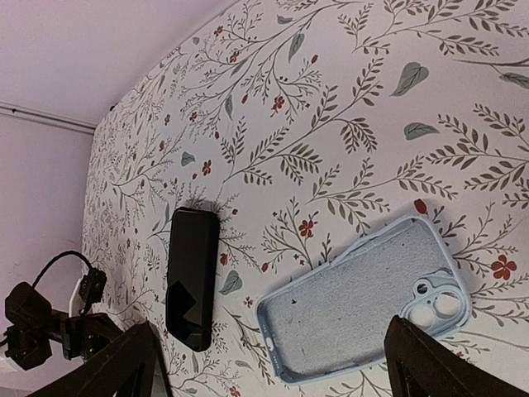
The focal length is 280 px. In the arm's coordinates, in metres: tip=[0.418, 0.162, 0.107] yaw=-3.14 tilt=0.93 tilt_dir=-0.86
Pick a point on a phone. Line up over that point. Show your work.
Phone: pixel (195, 227)
Going straight down, the gripper lands at: (370, 300)
Gap right in the picture ~ -0.172 m
Gap up in the picture ~ 0.061 m
Picture right, in the arm's axes = (cos(yaw), sin(yaw)) = (cos(-3.14), sin(-3.14)) = (-1.000, -0.002)
Picture up, in the arm's axes = (-sin(yaw), cos(yaw)) = (0.002, -1.000)
Move = gap right * picture right + gap up * picture up = -0.172 * (-1.000, -0.002) + 0.061 * (0.002, -1.000) = (0.172, -0.061) m
New position = tip + move = (0.418, 0.162) + (0.172, -0.061) = (0.590, 0.101) m
Length of the move = sqrt(0.172**2 + (-0.061)**2) = 0.182 m
Lined up before the move (within 0.02 m)? 0.182 >= 0.02, so no
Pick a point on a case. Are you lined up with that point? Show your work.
Case: pixel (324, 322)
Going straight down, the gripper lands at: (370, 300)
Gap right in the picture ~ -0.035 m
Gap up in the picture ~ -0.018 m
Picture right, in the arm's axes = (cos(yaw), sin(yaw)) = (cos(-3.14), sin(-3.14)) = (-1.000, -0.002)
Picture up, in the arm's axes = (-sin(yaw), cos(yaw)) = (0.002, -1.000)
Move = gap right * picture right + gap up * picture up = -0.035 * (-1.000, -0.002) + (-0.018) * (0.002, -1.000) = (0.035, 0.018) m
New position = tip + move = (0.418, 0.162) + (0.035, 0.018) = (0.453, 0.180) m
Length of the move = sqrt(0.035**2 + 0.018**2) = 0.039 m
Lined up (within 0.02 m)? 0.039 >= 0.02, so no
